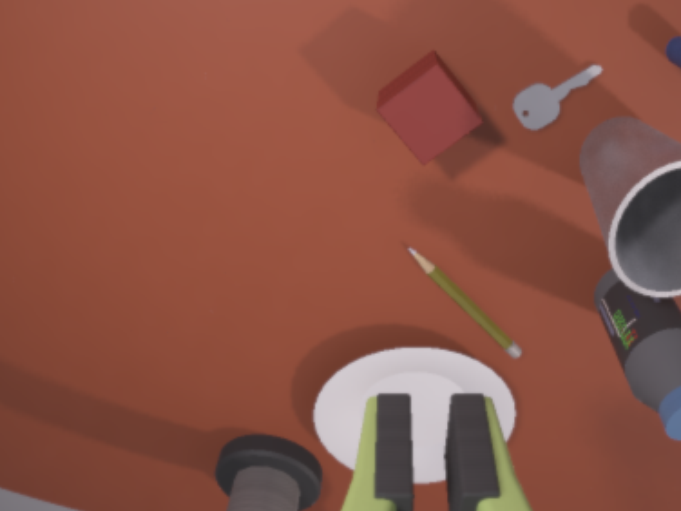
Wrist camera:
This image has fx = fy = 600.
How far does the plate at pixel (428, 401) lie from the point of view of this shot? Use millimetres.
It's roughly 424 millimetres from the lens.
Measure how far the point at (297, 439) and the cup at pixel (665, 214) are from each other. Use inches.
Roughly 12.6 inches in a straight line.
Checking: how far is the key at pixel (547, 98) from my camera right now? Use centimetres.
It's about 30.2 centimetres away.
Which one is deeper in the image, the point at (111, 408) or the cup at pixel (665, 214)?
That would be the point at (111, 408).
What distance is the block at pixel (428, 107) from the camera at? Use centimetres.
Estimated at 27.8 centimetres.
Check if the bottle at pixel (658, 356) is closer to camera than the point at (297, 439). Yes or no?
Yes.
